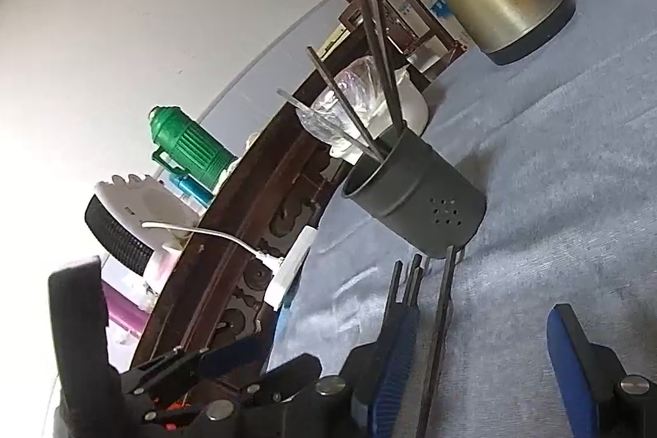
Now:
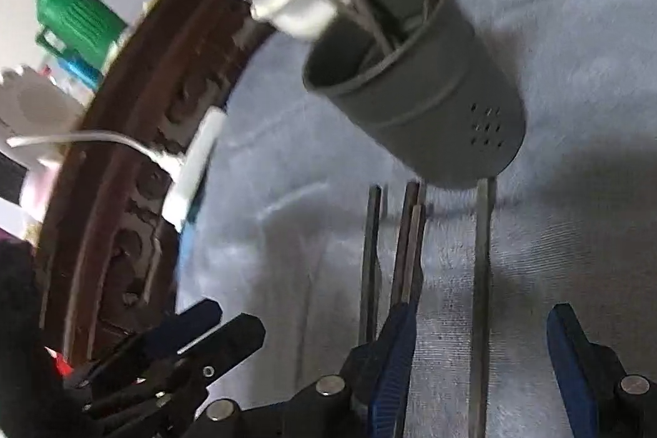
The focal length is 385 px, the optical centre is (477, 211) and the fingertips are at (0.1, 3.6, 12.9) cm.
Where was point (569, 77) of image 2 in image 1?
[515, 173]
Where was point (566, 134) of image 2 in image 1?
[506, 211]
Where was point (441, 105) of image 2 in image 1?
[409, 198]
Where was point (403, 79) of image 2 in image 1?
[386, 183]
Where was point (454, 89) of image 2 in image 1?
[416, 187]
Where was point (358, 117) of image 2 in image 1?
[370, 211]
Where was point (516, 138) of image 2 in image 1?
[474, 218]
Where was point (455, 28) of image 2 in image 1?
[412, 148]
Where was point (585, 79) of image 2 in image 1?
[524, 172]
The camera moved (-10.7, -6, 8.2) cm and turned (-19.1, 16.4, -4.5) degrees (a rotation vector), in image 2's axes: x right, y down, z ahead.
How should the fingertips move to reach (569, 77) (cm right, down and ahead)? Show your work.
In image 1: (515, 173)
Lens distortion: small
Without the rotation = (515, 173) rotated by (19.1, -16.4, 4.5) degrees = (410, 30)
Disparity in x = 410 - 569 = -159 px
Pixels from centre = 410 - 477 = -67 px
Depth = (focal length * move right - pixels from centre * move ahead) / disparity = (385 * (-10.7) - (-67) * 8.2) / (-159) = (-4119.5 - (-549.4)) / (-159) = -3570.1 / (-159) = 22.5 cm
Right of the camera ≈ 5.7 cm
Down from the camera ≈ -8.3 cm
From the fingertips = (right, down, depth) - fingertips = (5.7, -8.3, 22.5) - (0.1, 3.6, 12.9) = (5.6, -11.9, 9.6) cm
Would closing now pinch that exact spot? no
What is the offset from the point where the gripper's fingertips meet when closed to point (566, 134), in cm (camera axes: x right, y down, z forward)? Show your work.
In image 1: (506, 211)
Lens distortion: small
Without the rotation = (506, 211) rotated by (19.1, -16.4, 4.5) degrees = (397, 73)
Disparity in x = 397 - 566 = -169 px
Pixels from centre = 397 - 477 = -80 px
Depth = (focal length * move right - pixels from centre * move ahead) / disparity = (385 * (-10.7) - (-80) * 8.2) / (-169) = (-4119.5 - (-656)) / (-169) = -3463.5 / (-169) = 20.5 cm
Right of the camera ≈ 4.9 cm
Down from the camera ≈ -4.2 cm
From the fingertips = (right, down, depth) - fingertips = (4.9, -4.2, 20.5) - (0.1, 3.6, 12.9) = (4.8, -7.8, 7.6) cm
Would closing now pinch that exact spot? no
